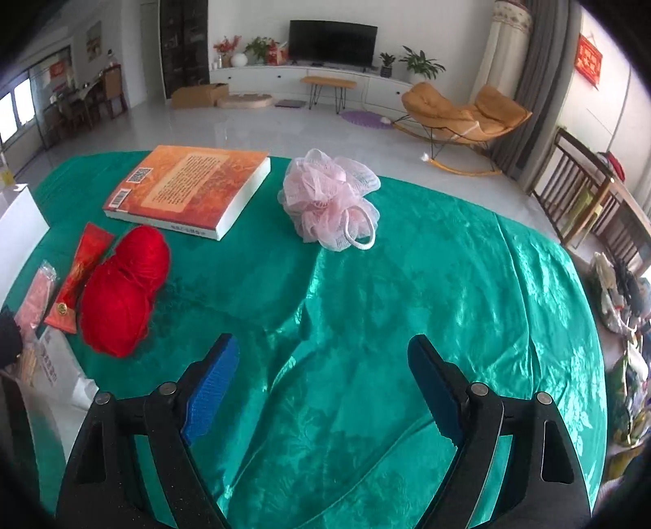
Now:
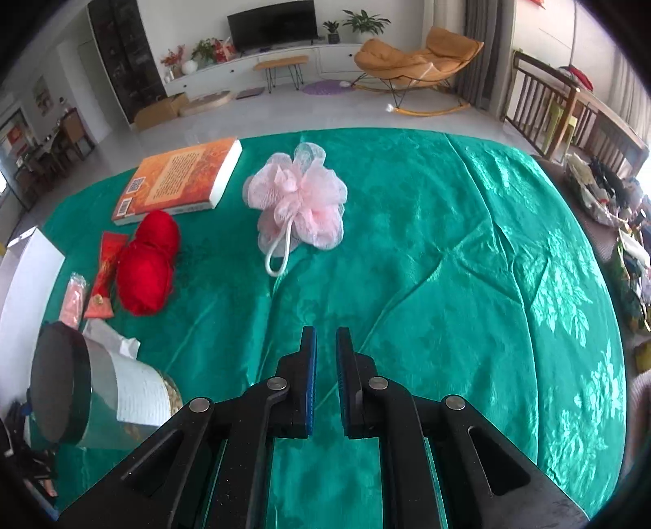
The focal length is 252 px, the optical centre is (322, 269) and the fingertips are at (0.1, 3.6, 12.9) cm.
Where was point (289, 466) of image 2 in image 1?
out of view
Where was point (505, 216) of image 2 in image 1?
[540, 329]
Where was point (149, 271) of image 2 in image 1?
[119, 308]
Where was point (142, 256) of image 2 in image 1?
[114, 286]
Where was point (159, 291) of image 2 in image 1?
[127, 336]
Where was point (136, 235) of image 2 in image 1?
[117, 248]
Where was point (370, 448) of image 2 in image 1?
out of view
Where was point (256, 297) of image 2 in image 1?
[249, 389]
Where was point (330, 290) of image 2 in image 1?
[343, 400]
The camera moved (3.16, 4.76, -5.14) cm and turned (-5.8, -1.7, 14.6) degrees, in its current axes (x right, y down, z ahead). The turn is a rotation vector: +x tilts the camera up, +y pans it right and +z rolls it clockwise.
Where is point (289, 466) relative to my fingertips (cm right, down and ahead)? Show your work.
Same point in image 1: out of view, so can't triangulate
Depth by eye ≈ 13.6 cm
Right of the camera ≈ -2.3 cm
Down from the camera ≈ 13.9 cm
Offset = (right, down, depth) - fingertips = (-2.3, 13.9, 13.6) - (0.1, 3.6, 12.9) = (-2.4, 10.3, 0.7) cm
Between the fingers? no
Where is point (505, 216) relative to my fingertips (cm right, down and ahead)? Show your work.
Same point in image 1: (540, 329)
Lens distortion: too large to triangulate
Depth by eye ≈ 23.5 cm
Right of the camera ≈ 21.7 cm
Down from the camera ≈ -6.3 cm
Offset = (right, down, depth) - fingertips = (21.7, -6.3, 23.5) - (0.1, 3.6, 12.9) = (21.6, -9.9, 10.6) cm
Between the fingers? no
